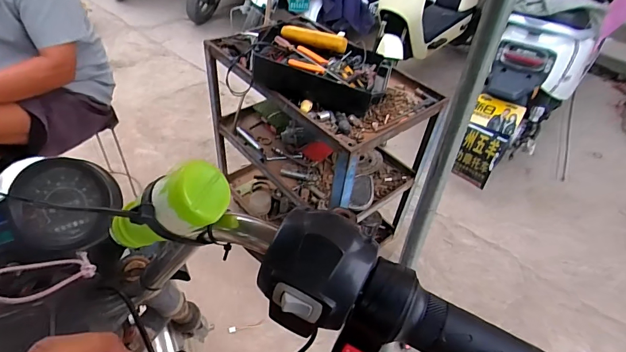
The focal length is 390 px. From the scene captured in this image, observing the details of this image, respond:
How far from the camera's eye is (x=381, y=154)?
4.348 feet

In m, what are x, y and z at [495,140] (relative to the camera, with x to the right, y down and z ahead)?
(0.704, -0.136, 1.493)

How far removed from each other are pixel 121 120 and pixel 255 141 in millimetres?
972

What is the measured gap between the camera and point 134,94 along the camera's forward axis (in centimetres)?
213.1

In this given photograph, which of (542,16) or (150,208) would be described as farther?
(542,16)

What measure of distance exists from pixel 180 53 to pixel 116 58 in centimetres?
41.6

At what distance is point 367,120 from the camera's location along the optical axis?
1010 mm

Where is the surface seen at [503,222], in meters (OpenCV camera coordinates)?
(0.757, 0.186, 1.539)

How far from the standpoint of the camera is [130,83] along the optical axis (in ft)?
7.19

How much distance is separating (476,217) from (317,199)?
806mm

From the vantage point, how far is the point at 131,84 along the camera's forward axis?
218.7 cm

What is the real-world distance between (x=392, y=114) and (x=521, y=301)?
902mm

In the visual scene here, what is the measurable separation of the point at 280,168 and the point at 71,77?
634mm

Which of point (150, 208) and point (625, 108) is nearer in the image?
point (150, 208)

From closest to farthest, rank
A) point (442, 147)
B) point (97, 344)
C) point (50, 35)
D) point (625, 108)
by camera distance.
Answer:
point (97, 344)
point (442, 147)
point (50, 35)
point (625, 108)

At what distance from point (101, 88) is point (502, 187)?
4.998ft

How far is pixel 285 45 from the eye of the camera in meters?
1.01

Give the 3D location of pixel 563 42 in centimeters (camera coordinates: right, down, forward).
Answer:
(91.1, -48.6, 141.4)

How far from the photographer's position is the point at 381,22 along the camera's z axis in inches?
78.39

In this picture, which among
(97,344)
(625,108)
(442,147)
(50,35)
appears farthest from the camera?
(625,108)

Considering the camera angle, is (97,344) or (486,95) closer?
(97,344)

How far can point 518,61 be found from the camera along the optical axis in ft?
4.92

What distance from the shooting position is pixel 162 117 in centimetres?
208.7
